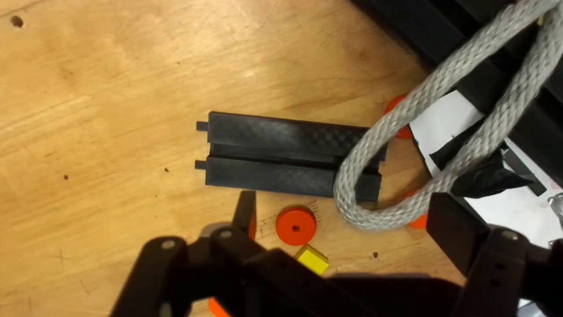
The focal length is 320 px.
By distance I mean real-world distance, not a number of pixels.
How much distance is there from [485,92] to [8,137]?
396 millimetres

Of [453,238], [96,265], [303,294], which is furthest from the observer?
[96,265]

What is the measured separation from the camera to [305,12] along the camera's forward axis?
0.260m

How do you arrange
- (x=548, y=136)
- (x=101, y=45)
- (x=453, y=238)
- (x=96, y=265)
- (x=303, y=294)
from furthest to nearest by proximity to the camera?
(x=96, y=265) → (x=101, y=45) → (x=548, y=136) → (x=453, y=238) → (x=303, y=294)

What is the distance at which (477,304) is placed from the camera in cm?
7.5

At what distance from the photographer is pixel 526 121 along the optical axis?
0.245 meters

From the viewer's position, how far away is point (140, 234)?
305 mm

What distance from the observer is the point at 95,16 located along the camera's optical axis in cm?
26.2

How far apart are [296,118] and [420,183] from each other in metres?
0.128

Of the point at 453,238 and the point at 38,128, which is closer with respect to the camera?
the point at 453,238

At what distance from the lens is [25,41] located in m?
0.267

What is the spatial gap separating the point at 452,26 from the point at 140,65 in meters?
0.244

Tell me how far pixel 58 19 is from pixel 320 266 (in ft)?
1.013

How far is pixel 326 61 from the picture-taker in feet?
0.880

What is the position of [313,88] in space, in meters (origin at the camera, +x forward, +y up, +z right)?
(0.273, 0.061, 0.026)

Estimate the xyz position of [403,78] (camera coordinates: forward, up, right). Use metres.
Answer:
(0.271, 0.069, 0.101)

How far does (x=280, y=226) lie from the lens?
0.961 feet

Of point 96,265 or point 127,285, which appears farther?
point 96,265

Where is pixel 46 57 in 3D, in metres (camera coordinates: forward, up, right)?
(0.270, 0.086, -0.197)

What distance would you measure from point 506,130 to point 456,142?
0.119 feet

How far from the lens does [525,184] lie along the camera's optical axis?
0.219 m

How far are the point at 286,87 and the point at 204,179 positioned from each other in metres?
0.110

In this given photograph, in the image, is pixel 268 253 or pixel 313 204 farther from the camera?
pixel 313 204
